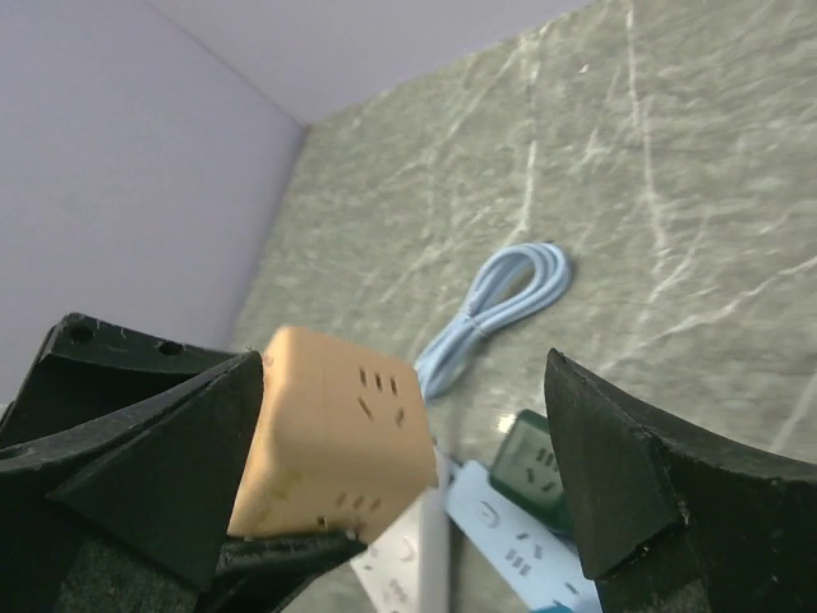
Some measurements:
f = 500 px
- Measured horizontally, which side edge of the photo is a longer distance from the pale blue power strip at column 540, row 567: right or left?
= left
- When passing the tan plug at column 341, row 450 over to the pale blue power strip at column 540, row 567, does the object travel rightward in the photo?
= yes
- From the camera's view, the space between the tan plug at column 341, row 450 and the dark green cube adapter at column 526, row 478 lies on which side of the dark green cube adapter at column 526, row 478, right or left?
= left
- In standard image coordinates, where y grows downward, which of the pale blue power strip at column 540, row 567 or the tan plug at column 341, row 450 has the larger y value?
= the pale blue power strip
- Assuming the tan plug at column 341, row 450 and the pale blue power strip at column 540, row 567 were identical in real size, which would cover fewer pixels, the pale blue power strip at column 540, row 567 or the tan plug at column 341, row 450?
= the pale blue power strip
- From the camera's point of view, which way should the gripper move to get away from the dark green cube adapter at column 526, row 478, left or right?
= left
